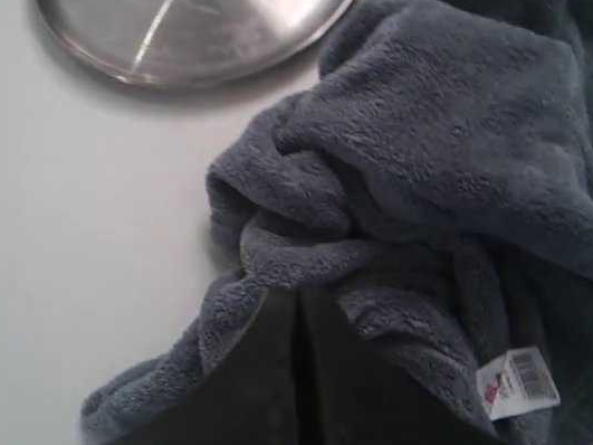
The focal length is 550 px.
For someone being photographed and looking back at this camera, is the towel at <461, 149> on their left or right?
left

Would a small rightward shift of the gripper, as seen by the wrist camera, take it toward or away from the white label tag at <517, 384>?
toward

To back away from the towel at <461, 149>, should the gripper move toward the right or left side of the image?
left

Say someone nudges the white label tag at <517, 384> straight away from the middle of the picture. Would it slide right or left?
right

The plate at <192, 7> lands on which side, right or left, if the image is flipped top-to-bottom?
left

